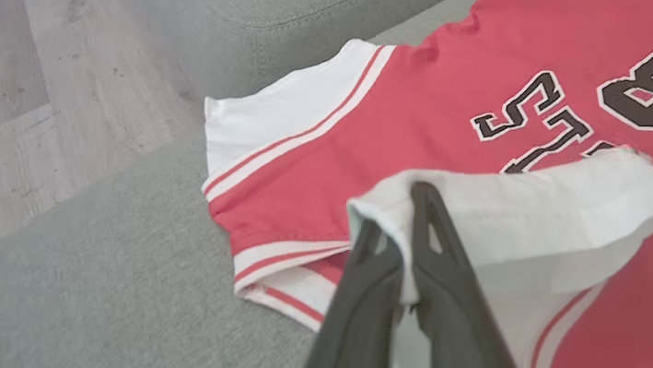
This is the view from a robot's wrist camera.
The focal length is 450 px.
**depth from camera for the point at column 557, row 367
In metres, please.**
Approximately 0.165 m.

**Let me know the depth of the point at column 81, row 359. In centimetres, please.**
The camera is 22.4 cm from the point at column 81, row 359.

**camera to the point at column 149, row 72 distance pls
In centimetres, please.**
Approximately 101.9 cm.

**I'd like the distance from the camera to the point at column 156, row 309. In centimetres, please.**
Its depth is about 23.0 cm.

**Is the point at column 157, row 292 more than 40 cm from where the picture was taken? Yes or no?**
No.

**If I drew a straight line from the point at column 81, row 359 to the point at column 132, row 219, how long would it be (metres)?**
That's roughly 0.078 m.

